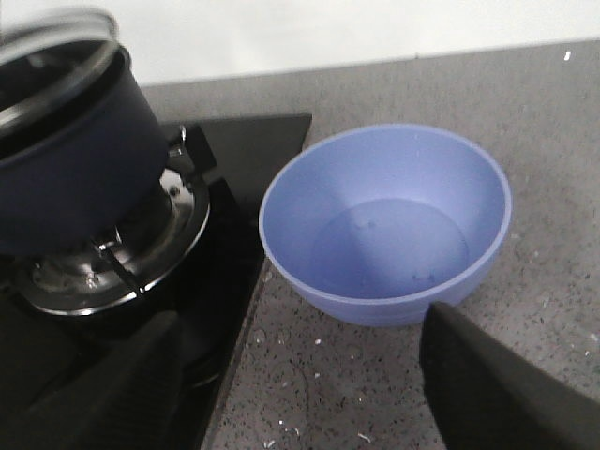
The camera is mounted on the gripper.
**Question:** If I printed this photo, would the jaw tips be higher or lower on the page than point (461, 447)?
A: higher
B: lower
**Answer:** A

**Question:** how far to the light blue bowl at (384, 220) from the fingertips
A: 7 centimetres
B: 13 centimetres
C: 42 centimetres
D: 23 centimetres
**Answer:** D

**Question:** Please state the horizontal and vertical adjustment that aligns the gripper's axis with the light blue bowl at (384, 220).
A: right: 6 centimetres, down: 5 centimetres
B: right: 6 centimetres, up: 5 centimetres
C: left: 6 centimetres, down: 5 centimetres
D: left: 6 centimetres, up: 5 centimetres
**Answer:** A

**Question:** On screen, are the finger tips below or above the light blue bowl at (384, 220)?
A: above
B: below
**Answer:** B

